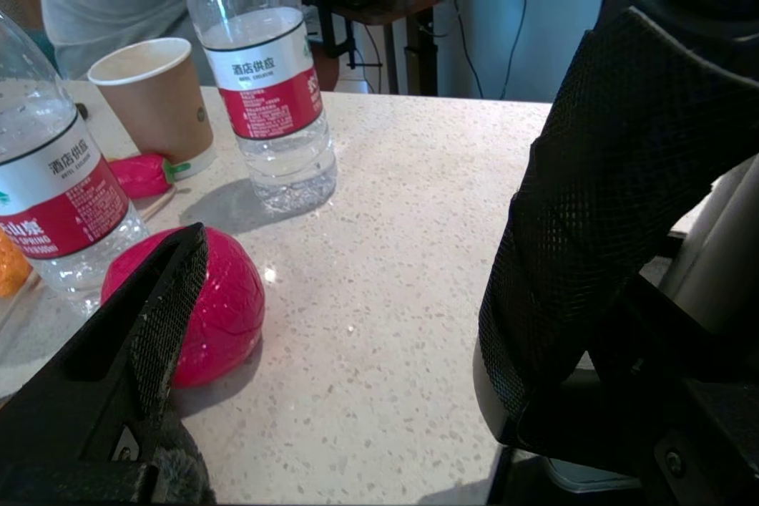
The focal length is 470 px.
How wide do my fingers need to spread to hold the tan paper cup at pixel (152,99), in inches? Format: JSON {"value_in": 2.6}
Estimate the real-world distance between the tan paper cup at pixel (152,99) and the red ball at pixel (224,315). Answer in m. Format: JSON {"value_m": 0.219}
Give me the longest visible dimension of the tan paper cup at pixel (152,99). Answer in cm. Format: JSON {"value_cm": 10.1}
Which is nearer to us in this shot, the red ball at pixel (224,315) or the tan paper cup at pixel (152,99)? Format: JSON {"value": "red ball"}
